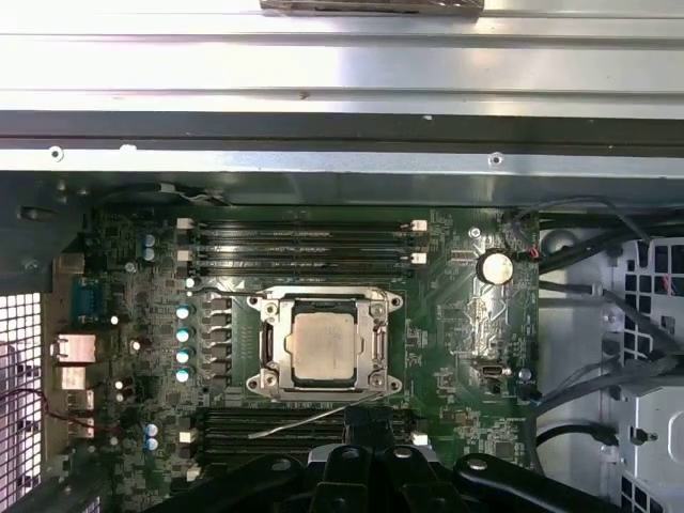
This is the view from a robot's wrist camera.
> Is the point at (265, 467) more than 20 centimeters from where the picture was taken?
no
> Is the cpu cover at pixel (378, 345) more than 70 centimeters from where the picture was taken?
no
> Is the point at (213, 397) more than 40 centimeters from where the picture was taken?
no
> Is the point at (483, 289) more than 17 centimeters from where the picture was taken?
yes
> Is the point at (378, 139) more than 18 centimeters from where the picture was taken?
no
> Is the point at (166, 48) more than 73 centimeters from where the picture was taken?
no
